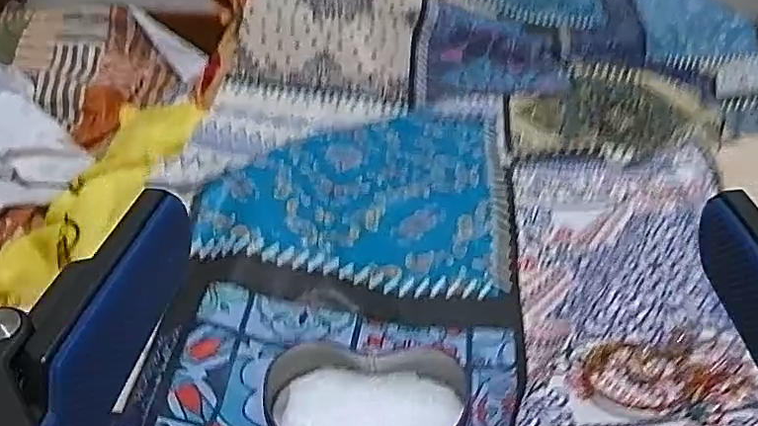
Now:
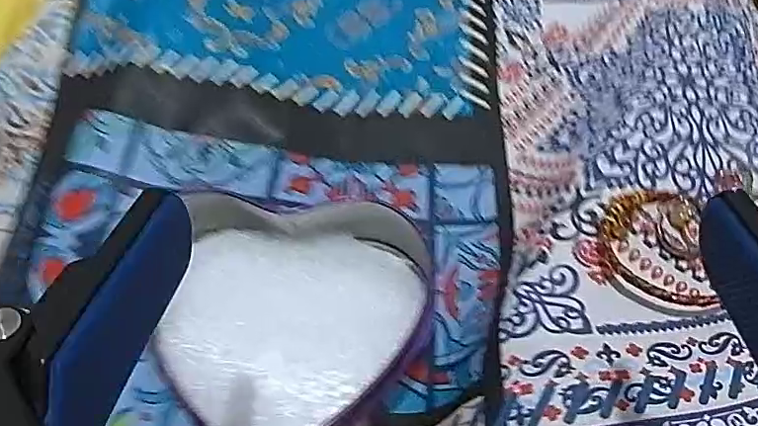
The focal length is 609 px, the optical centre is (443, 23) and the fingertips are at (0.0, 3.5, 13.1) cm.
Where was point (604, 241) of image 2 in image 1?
[586, 375]
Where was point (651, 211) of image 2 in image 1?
[622, 354]
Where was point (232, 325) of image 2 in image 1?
out of view
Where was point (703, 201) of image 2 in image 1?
[660, 347]
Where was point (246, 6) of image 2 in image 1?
[329, 212]
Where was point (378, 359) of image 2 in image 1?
out of view
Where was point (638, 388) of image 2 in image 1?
out of view
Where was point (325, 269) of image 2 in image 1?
[395, 393]
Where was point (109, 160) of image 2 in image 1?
[230, 319]
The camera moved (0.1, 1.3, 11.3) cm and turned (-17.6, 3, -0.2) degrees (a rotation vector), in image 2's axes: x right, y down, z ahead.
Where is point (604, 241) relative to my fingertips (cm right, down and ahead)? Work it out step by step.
In image 1: (586, 375)
Lens distortion: too large to triangulate
Estimated depth: about 19.1 cm
Right of the camera: about 5.4 cm
Down from the camera: about 7.3 cm
Offset = (right, down, depth) - fingertips = (5.4, 7.3, 19.1) - (0.0, 3.5, 13.1) = (5.4, 3.8, 6.0) cm
If I closed now, would that point be between the fingertips? no
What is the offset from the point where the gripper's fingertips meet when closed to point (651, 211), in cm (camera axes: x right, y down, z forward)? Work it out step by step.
In image 1: (622, 354)
Lens distortion: too large to triangulate
Estimated depth: about 20.5 cm
Right of the camera: about 7.6 cm
Down from the camera: about 6.8 cm
Offset = (right, down, depth) - fingertips = (7.6, 6.8, 20.5) - (0.0, 3.5, 13.1) = (7.6, 3.3, 7.4) cm
If I closed now, would that point be between the fingertips? no
